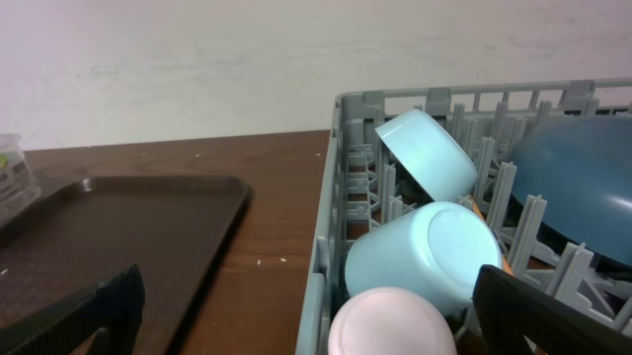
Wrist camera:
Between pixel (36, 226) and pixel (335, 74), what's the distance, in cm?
49.8cm
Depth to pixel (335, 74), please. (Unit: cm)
56.6cm
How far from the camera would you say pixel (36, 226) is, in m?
0.423m
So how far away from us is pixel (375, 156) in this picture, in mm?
475mm
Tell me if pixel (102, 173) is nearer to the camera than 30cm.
no
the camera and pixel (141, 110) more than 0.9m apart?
no
